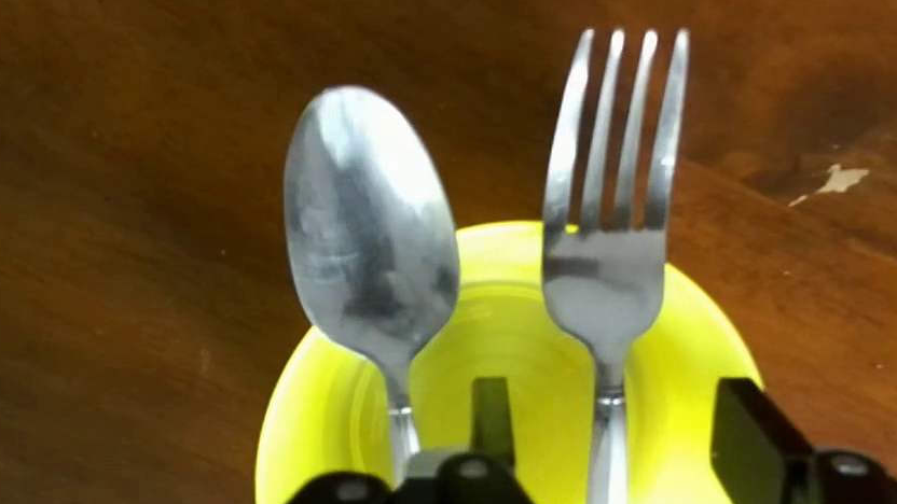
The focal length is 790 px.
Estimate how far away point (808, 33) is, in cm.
22.0
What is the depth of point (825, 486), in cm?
12.0
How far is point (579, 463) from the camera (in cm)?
23.5
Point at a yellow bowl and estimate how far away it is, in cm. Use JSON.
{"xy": [325, 432], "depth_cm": 20.6}
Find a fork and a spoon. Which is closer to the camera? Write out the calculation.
Fork: at (603, 256), depth ≈ 17.0 cm
Spoon: at (368, 217), depth ≈ 14.8 cm
Depths: 14.8 < 17.0
Closer: spoon
